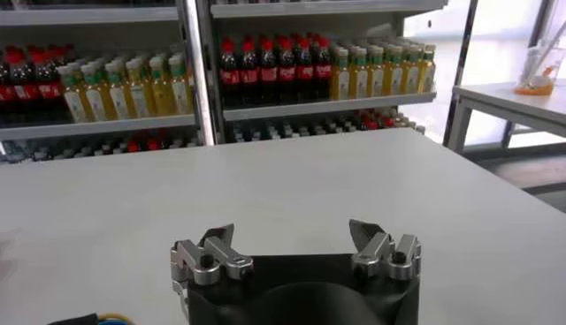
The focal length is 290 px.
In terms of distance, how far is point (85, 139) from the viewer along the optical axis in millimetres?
1278

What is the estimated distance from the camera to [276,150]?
58.2cm

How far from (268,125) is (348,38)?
57.8 centimetres

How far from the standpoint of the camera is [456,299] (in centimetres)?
26.8

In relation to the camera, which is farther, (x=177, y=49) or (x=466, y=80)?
(x=466, y=80)

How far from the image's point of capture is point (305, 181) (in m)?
0.473

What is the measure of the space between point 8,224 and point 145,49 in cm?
107.1

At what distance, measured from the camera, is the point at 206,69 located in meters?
0.940

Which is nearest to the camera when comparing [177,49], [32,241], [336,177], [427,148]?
[32,241]

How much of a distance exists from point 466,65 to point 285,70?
4.718ft

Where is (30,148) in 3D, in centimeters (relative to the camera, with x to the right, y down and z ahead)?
(-104.7, -7.1, 118.8)

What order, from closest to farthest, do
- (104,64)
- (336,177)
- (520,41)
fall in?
(336,177) < (104,64) < (520,41)

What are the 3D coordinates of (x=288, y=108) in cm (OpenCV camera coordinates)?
(0.9, -22.3, 112.8)

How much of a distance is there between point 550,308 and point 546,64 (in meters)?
0.960

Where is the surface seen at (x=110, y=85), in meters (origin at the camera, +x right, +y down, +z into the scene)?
(-0.632, -0.290, 1.043)

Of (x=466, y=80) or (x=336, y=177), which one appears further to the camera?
(x=466, y=80)

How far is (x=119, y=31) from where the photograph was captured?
122.2 cm

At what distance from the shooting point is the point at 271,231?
0.364 metres

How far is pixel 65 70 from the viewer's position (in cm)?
98.1

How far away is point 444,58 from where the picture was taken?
1.719 meters

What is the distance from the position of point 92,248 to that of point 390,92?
3.750 ft

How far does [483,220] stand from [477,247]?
60 millimetres
